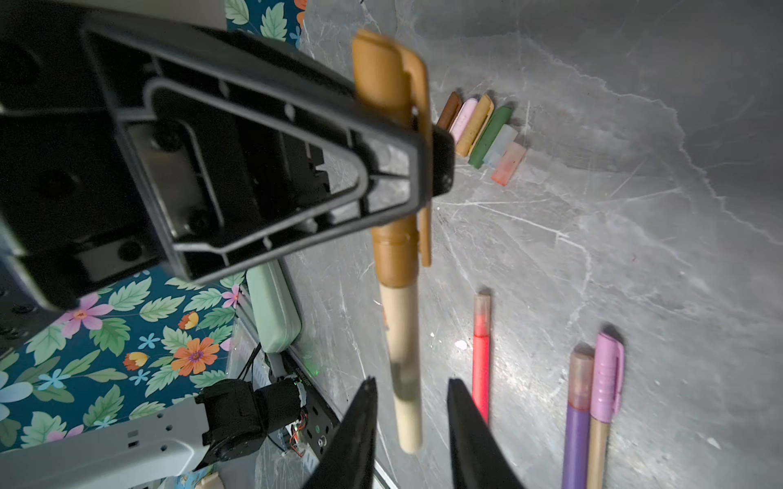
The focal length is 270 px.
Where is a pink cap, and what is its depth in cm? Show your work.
Location: (610, 352)
Edge pixels: (604, 422), (611, 337)
Apparent span = sqrt((611 - 604)**2 + (422 - 337)**2) = 85 px
True span ~ 5.8 cm
Depth = focal length * true span / apparent span = 270 * 5.8 / 85 = 18.4 cm
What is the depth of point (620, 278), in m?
0.204
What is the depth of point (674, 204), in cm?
18.6
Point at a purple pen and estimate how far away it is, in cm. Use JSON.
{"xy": [580, 375], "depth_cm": 20.7}
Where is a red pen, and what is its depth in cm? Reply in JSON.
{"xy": [482, 302], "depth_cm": 26.0}
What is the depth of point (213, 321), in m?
0.641
